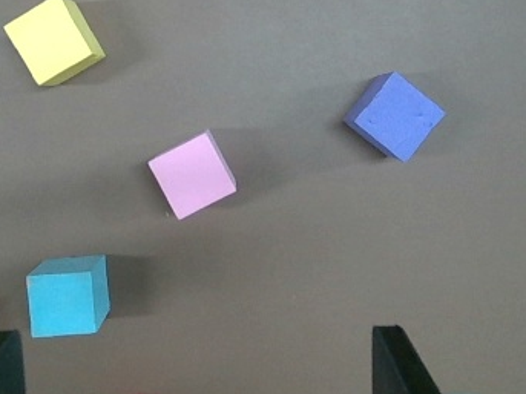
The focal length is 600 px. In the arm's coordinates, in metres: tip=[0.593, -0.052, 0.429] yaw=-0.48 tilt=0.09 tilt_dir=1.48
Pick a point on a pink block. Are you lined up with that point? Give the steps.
Pink block: pixel (192, 170)
Where the gripper would land: (238, 164)
Error right in the picture: about -0.041 m
Error up in the picture: about 0.002 m
Picture right, in the arm's axes = (cos(yaw), sin(yaw)) = (cos(-0.48), sin(-0.48)) = (0.887, -0.462)
Picture up, in the arm's axes = (-sin(yaw), cos(yaw)) = (0.462, 0.887)
Move = error right * picture right + error up * picture up = -0.041 * (0.887, -0.462) + 0.002 * (0.462, 0.887) = (-0.035, 0.021) m
Goal = tip + move = (0.593, -0.052) + (-0.035, 0.021) = (0.558, -0.031) m
Distance to move = sqrt((-0.035)^2 + 0.021^2) = 0.041 m
Lined up (within 0.02 m)? 0.041 >= 0.02, so no
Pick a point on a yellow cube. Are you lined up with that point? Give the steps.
Yellow cube: pixel (52, 36)
Where the gripper would land: (238, 164)
Error right in the picture: about -0.164 m
Error up in the picture: about 0.125 m
Picture right, in the arm's axes = (cos(yaw), sin(yaw)) = (cos(-0.48), sin(-0.48)) = (0.887, -0.462)
Picture up, in the arm's axes = (-sin(yaw), cos(yaw)) = (0.462, 0.887)
Move = error right * picture right + error up * picture up = -0.164 * (0.887, -0.462) + 0.125 * (0.462, 0.887) = (-0.088, 0.187) m
Goal = tip + move = (0.593, -0.052) + (-0.088, 0.187) = (0.505, 0.135) m
Distance to move = sqrt((-0.088)^2 + 0.187^2) = 0.207 m
Lined up (within 0.02 m)? 0.207 >= 0.02, so no
